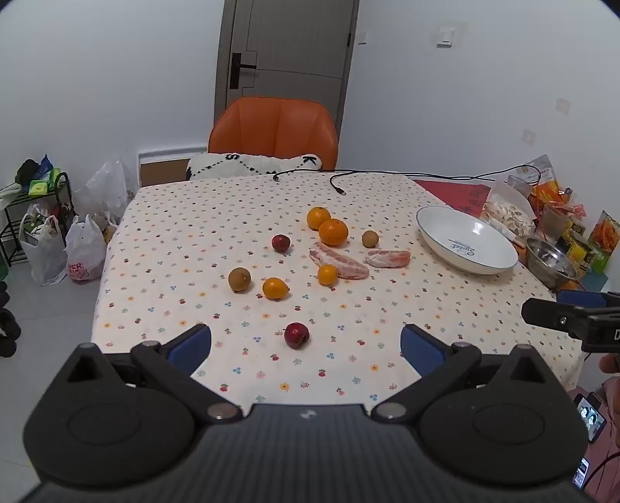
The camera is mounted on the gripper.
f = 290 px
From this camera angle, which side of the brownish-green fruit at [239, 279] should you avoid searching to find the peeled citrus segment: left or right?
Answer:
Left
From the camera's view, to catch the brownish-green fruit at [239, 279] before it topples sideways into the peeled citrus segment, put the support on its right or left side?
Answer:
Right
